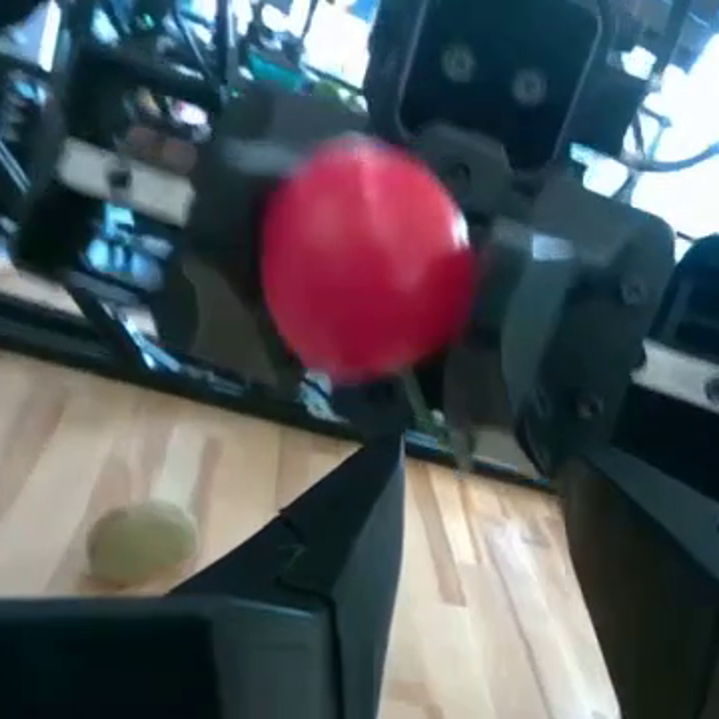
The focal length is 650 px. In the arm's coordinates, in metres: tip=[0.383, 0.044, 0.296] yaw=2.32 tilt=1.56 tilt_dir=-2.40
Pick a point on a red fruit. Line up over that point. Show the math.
Red fruit: at (368, 262)
Where the gripper would land: (496, 465)
Gap right in the picture: about -0.031 m
Gap up in the picture: about -0.024 m (measured in the arm's xy plane; from this camera angle, the point appears above the landing spot)
Picture right, in the arm's axes = (cos(yaw), sin(yaw)) = (cos(2.32), sin(2.32)) = (-0.681, 0.732)
Picture up, in the arm's axes = (-sin(yaw), cos(yaw)) = (-0.732, -0.681)
Move = gap right * picture right + gap up * picture up = -0.031 * (-0.681, 0.732) + (-0.024) * (-0.732, -0.681) = (0.039, -0.006) m
Goal = tip + move = (0.383, 0.044) + (0.039, -0.006) = (0.422, 0.038) m
Distance to move = sqrt(0.039^2 + (-0.006)^2) = 0.039 m
Already lined up (within 0.02 m)? 0.039 >= 0.02, so no
